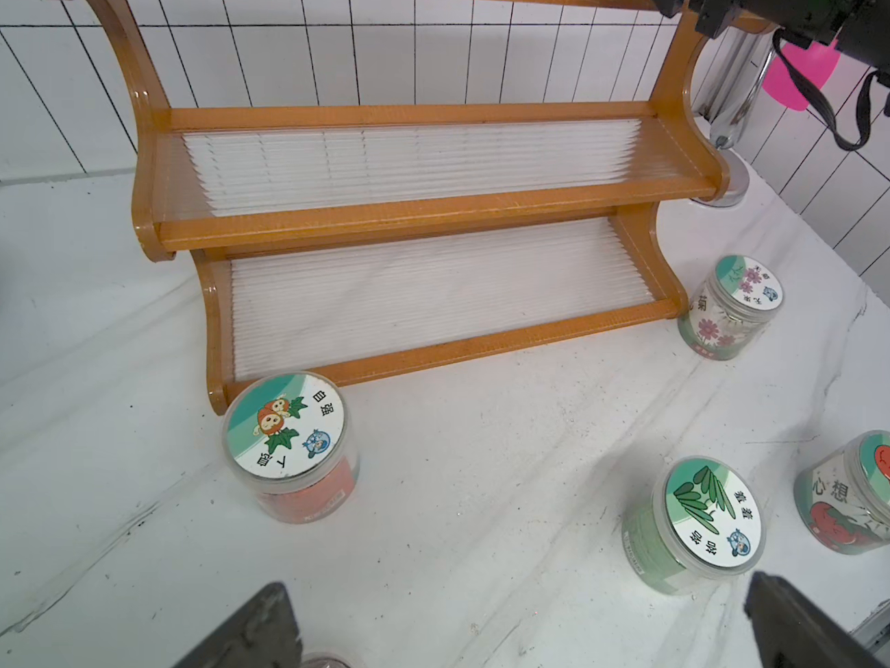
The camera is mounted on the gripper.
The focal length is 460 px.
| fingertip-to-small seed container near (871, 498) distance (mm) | 419 |
